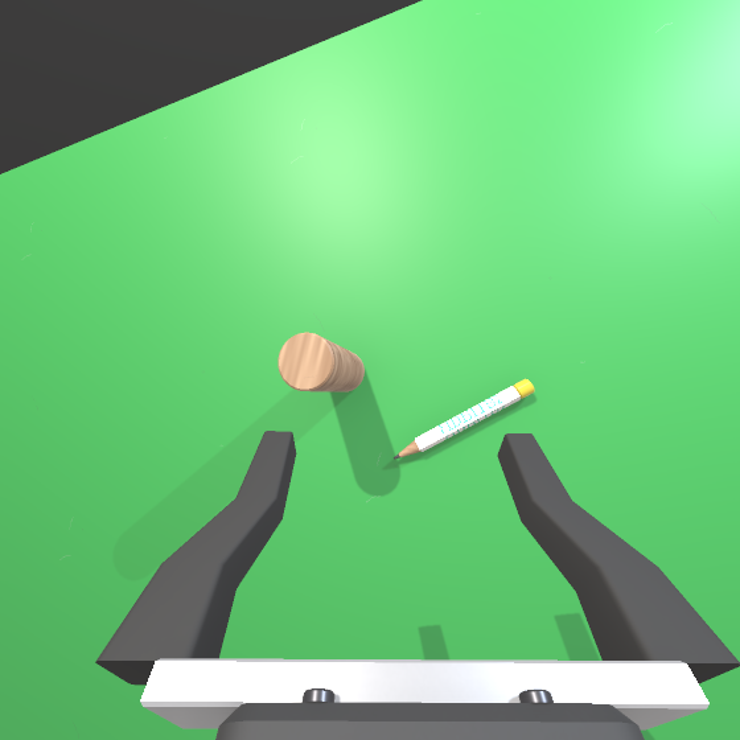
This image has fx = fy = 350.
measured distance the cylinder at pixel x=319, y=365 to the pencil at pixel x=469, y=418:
10.4cm
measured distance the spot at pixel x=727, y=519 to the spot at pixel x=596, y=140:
23.6cm
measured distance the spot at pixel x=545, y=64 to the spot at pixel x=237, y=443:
32.8cm
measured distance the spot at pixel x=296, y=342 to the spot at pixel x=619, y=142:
23.5cm
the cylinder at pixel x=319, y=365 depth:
16.4cm
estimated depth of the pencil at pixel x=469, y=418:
21.4cm
